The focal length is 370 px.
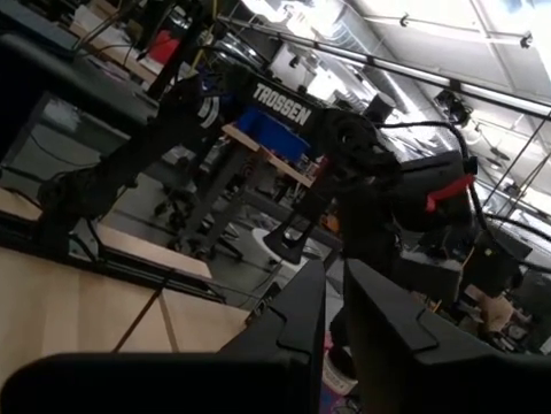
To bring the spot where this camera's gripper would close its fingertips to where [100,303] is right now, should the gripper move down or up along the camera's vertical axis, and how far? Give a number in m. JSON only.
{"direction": "down", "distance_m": 0.144}

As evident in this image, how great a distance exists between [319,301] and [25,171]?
9.048ft

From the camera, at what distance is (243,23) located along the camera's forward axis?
539.4 cm

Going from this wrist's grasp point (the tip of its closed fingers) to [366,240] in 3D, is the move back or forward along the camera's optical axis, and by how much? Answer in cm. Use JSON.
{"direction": "forward", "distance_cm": 27.3}

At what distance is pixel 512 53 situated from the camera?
335.3cm

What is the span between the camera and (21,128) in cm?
96.4

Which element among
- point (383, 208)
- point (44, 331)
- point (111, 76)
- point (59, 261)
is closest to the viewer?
point (383, 208)

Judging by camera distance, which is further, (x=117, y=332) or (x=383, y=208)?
(x=117, y=332)

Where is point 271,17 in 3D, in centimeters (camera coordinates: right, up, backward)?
(-5.2, 268.3, -531.0)

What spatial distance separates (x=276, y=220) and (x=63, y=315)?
7.519ft

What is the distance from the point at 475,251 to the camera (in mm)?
2377

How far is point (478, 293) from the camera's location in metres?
2.30

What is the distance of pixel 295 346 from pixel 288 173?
2.71 m

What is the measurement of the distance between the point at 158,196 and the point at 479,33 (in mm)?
3442

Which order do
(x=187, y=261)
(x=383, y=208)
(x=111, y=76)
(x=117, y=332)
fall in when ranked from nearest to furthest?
(x=383, y=208) < (x=117, y=332) < (x=187, y=261) < (x=111, y=76)

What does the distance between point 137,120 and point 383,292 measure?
1019 mm

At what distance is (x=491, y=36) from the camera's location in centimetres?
341.8

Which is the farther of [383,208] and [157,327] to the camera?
[157,327]

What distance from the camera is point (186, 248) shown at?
289.0 cm

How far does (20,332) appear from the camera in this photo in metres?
0.51

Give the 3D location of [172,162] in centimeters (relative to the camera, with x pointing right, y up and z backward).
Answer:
(-89.4, 38.7, -333.1)

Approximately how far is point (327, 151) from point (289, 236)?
5.714 feet

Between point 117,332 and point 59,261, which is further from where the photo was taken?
point 59,261

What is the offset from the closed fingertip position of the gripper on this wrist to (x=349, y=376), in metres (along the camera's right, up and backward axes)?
(0.065, -0.168, -0.297)

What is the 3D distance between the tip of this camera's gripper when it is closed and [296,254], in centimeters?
195.2

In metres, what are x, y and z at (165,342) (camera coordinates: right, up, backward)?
(-0.191, -0.236, -0.662)

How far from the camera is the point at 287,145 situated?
2.85m
